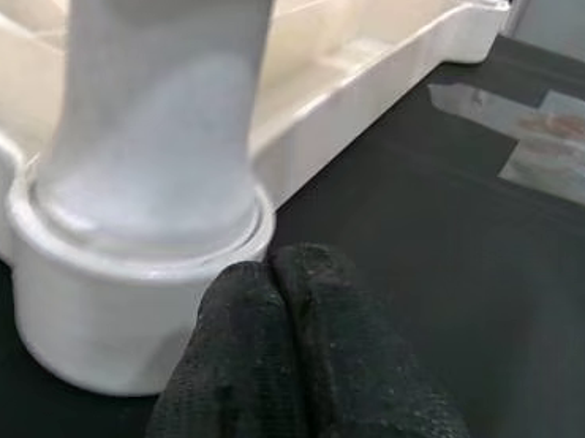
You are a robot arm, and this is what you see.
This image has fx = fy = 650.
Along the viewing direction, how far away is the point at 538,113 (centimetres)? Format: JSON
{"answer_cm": 37.6}
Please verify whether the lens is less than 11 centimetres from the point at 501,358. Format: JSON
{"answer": false}
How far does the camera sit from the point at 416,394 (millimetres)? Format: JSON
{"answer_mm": 65}
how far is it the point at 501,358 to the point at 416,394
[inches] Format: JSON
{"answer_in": 5.2}
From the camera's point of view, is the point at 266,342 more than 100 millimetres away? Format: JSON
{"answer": false}
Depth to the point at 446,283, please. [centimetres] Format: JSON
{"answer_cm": 21.2}
